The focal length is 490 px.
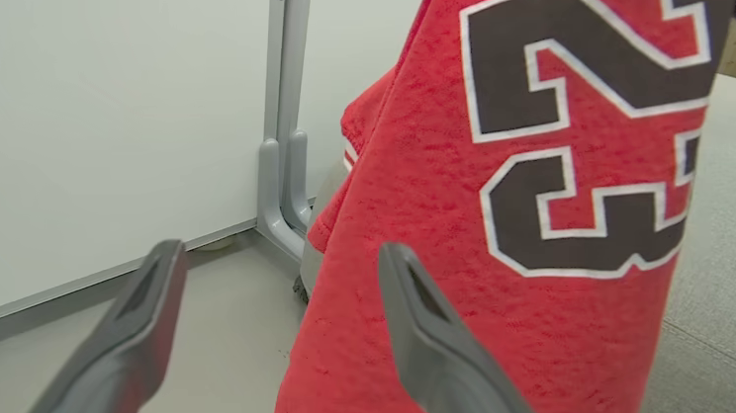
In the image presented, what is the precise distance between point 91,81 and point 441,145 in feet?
1.942

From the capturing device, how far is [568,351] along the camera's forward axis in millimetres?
188

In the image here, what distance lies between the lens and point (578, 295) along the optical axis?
185 mm

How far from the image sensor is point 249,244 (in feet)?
3.246

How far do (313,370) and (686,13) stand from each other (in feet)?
0.615

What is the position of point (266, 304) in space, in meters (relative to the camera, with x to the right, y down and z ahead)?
(-0.179, 0.176, 0.841)

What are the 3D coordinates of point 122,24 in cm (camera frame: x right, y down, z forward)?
(-32.0, -24.4, 60.9)

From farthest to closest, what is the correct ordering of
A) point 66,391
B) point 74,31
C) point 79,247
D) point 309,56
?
1. point 309,56
2. point 79,247
3. point 74,31
4. point 66,391

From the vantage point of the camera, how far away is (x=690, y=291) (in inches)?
17.36

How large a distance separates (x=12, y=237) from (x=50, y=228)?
0.054 meters

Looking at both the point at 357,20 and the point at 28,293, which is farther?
the point at 357,20

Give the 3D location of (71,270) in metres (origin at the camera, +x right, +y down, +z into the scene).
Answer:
(-0.468, 0.097, 0.688)

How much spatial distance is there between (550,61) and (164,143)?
66.5 centimetres

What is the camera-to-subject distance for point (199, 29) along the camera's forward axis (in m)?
0.693

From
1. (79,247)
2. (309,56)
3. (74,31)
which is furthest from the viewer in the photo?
(309,56)

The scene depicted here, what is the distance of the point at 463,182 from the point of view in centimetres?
19.0

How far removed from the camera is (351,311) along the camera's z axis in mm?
210

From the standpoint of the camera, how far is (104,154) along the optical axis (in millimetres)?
657

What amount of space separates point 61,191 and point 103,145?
9.0 centimetres

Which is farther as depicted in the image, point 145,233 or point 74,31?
point 145,233

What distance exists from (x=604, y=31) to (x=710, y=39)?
1.13 inches

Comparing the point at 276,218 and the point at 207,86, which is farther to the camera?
the point at 276,218

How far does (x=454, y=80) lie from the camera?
18.6cm
